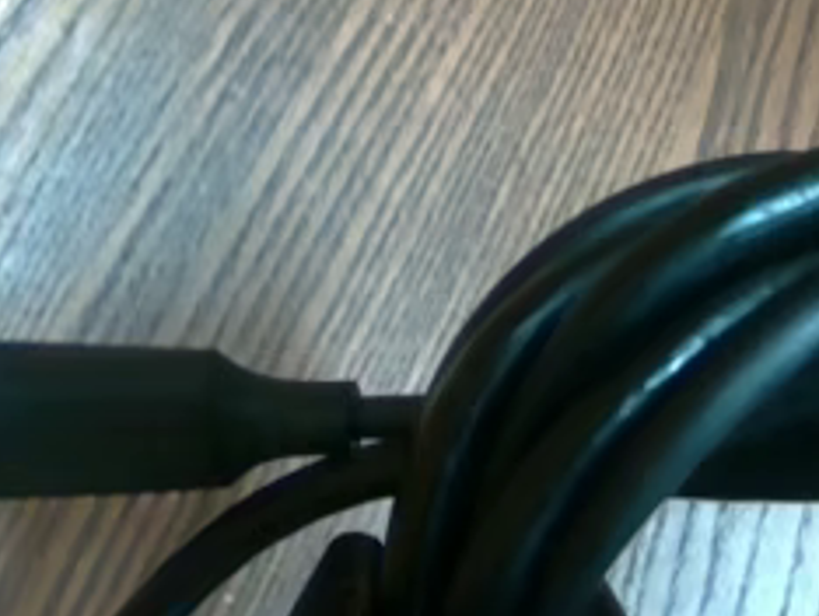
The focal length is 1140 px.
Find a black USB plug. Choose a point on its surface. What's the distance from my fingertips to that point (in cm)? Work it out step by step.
Where the fingertips would meet: pixel (468, 600), depth ~ 9.5 cm
Black USB plug: pixel (43, 421), depth ~ 12.3 cm
Forward = object depth - fingertip depth = 12.3 - 9.5 = 2.8 cm
Right of the fingertips ~ -4.6 cm
Down from the fingertips ~ -0.9 cm
Straight-line distance = sqrt(forward**2 + right**2 + down**2) = sqrt(2.8**2 + (-4.6)**2 + (-0.9)**2) = 5.5 cm
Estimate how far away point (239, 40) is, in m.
0.213
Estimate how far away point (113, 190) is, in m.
0.202
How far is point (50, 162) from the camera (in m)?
0.199
